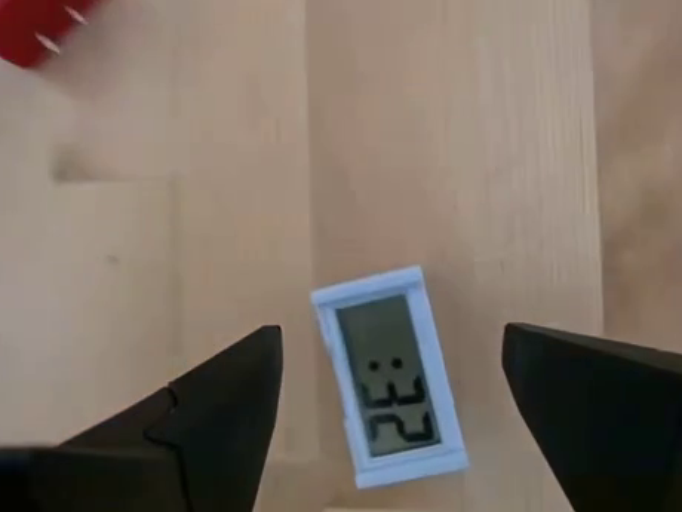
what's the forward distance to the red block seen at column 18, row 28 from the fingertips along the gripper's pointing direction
3.3 inches
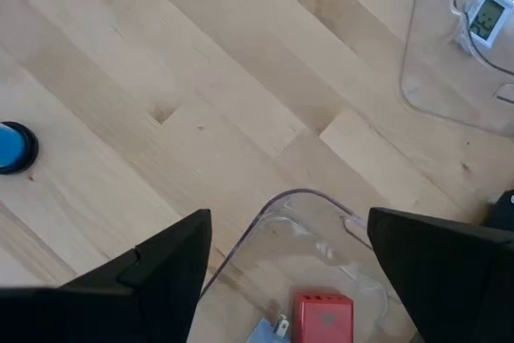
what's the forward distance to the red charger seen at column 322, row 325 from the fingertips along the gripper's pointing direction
3.8 inches
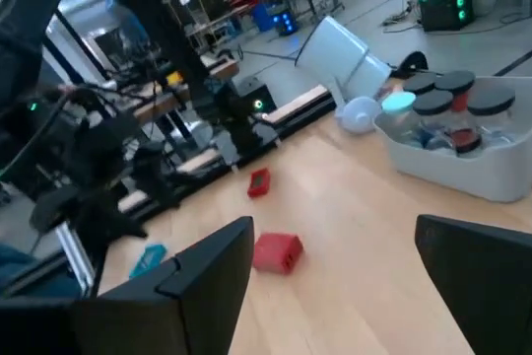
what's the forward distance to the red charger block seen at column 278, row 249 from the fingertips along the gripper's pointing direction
9.6 inches
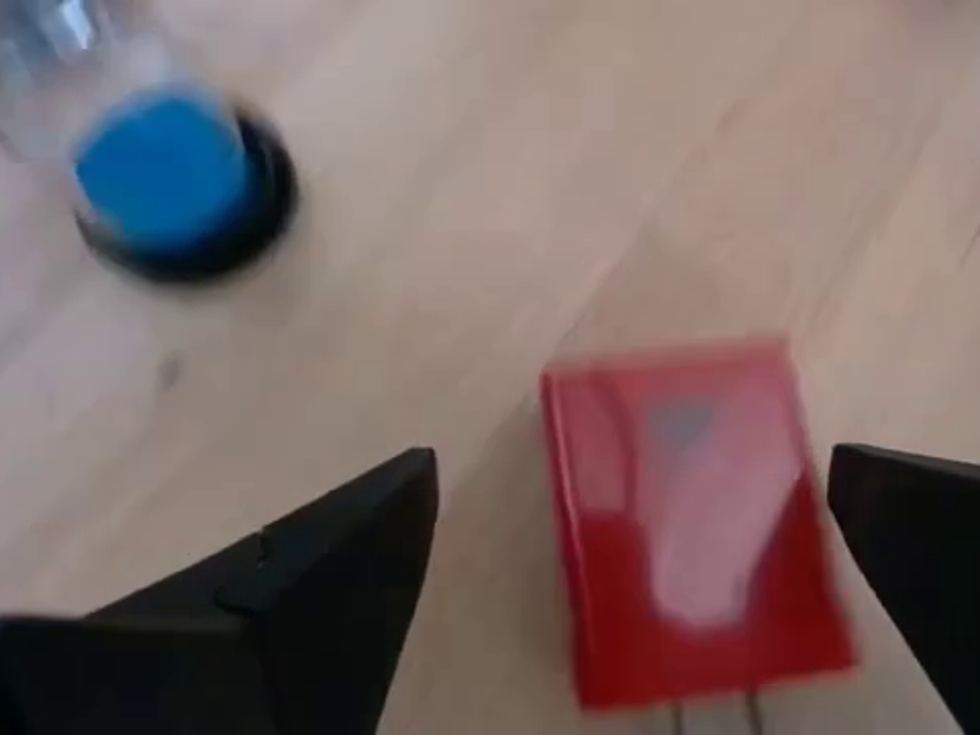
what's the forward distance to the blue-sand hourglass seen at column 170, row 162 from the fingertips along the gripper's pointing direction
1.3 inches
